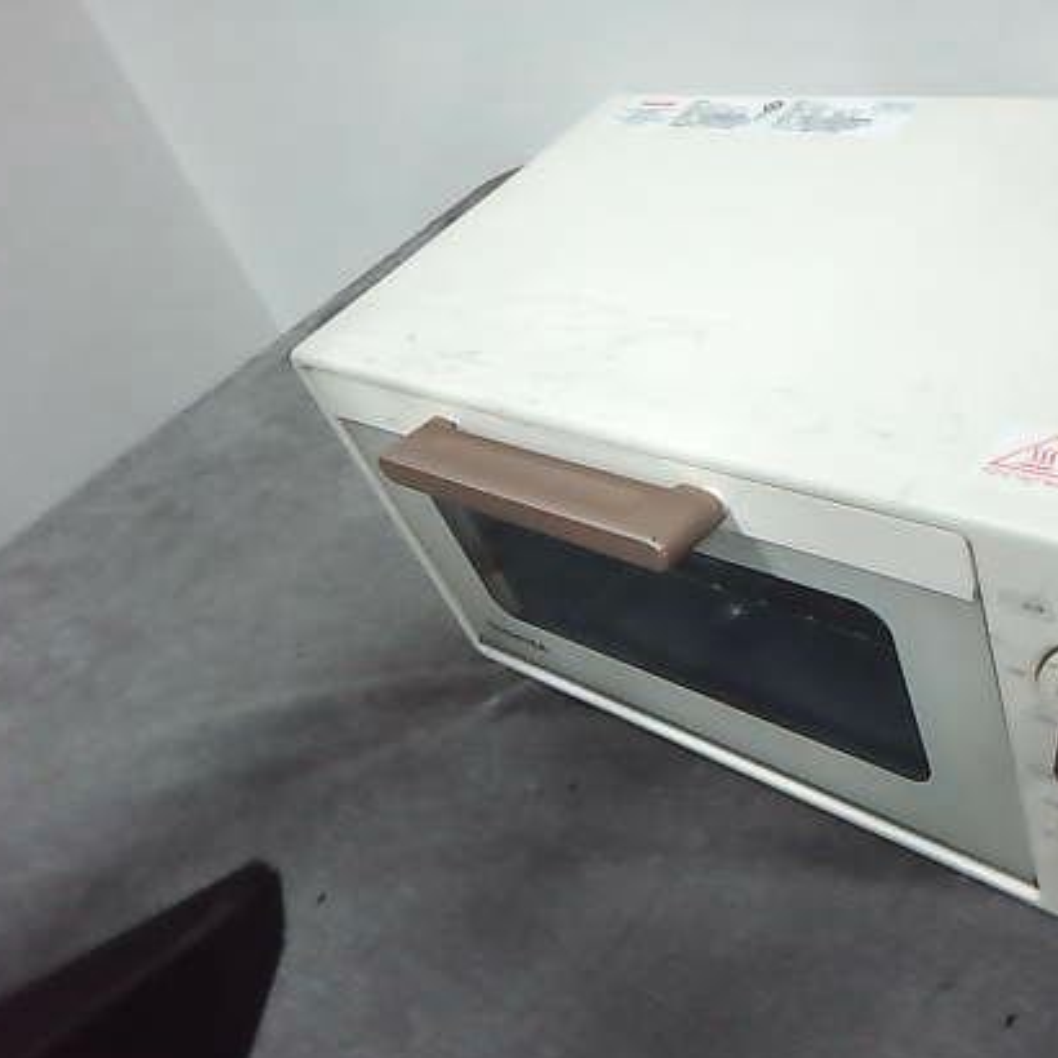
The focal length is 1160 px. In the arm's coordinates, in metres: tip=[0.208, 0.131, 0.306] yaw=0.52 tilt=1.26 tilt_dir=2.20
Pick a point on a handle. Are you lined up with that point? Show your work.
Handle: at (636, 522)
Spot straight below the gripper: below the image
Gap right in the image ≈ -0.045 m
Gap up in the image ≈ 0.199 m
Image right, in the arm's axes = (cos(yaw), sin(yaw)) = (cos(0.52), sin(0.52)) = (0.868, 0.497)
Image up, in the arm's axes = (-sin(yaw), cos(yaw)) = (-0.497, 0.868)
Move = gap right × image right + gap up × image up = -0.045 × (0.868, 0.497) + 0.199 × (-0.497, 0.868) = (-0.138, 0.150) m
Goal = tip + move = (0.208, 0.131) + (-0.138, 0.150) = (0.070, 0.281) m
Length of the move = √((-0.138)² + 0.150²) = 0.204 m
Lined up (within 0.02 m)? 0.204 ≥ 0.02, so no
